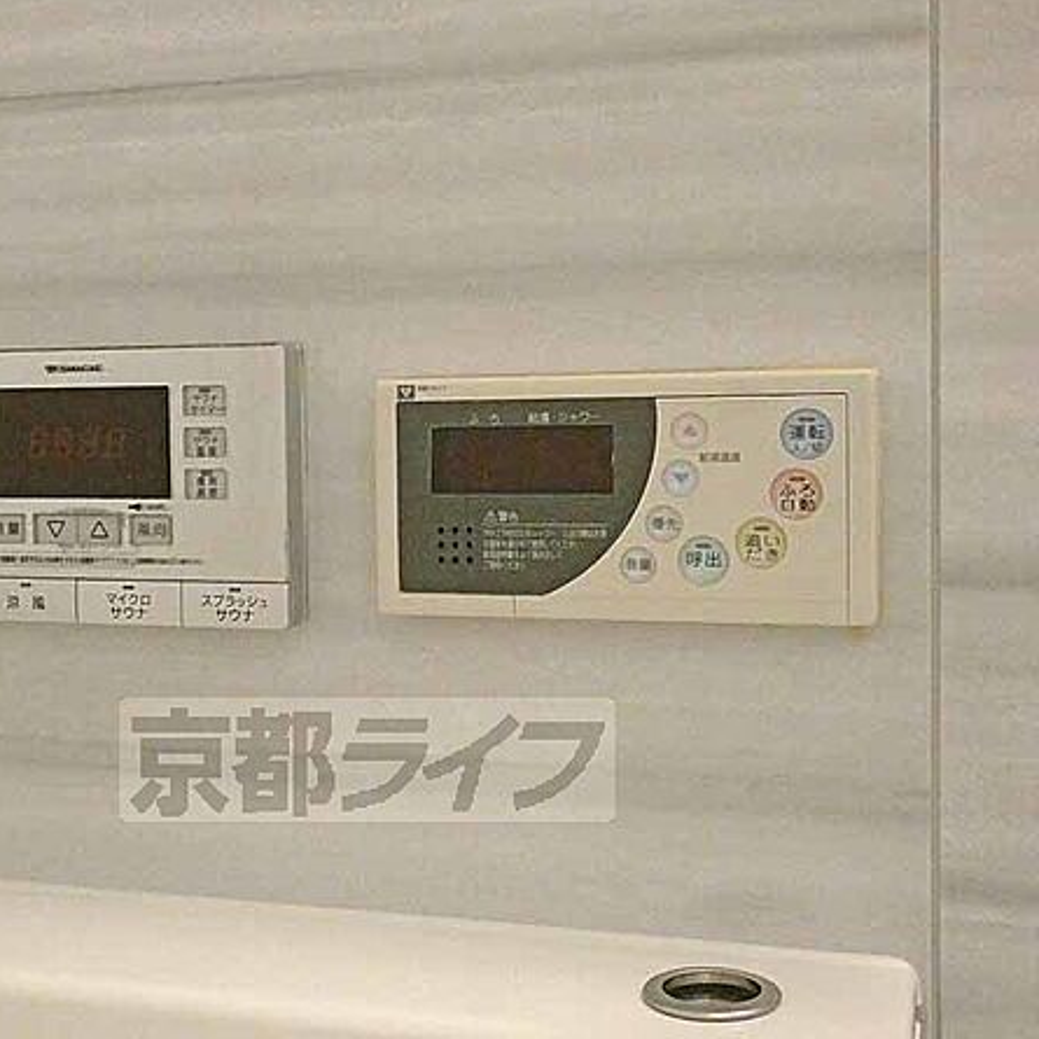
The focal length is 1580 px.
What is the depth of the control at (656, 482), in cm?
65.4
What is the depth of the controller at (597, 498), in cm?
65.4
